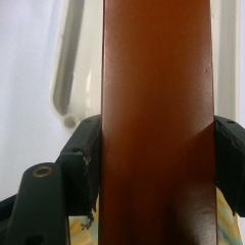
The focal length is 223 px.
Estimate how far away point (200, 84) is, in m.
0.083
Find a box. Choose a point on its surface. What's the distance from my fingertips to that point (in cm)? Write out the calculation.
Where the fingertips would meet: at (151, 135), depth ≈ 11.2 cm
Box: at (156, 118), depth ≈ 8.1 cm
Forward = object depth − fingertip depth = 8.1 − 11.2 = -3.1 cm
Right of the fingertips ≈ -0.1 cm
Down from the fingertips ≈ -0.8 cm
Total distance = √(forward² + right² + down²) = √((-3.1)² + (-0.1)² + (-0.8)²) = 3.2 cm
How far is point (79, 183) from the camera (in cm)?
6.7
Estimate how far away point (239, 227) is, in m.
0.287
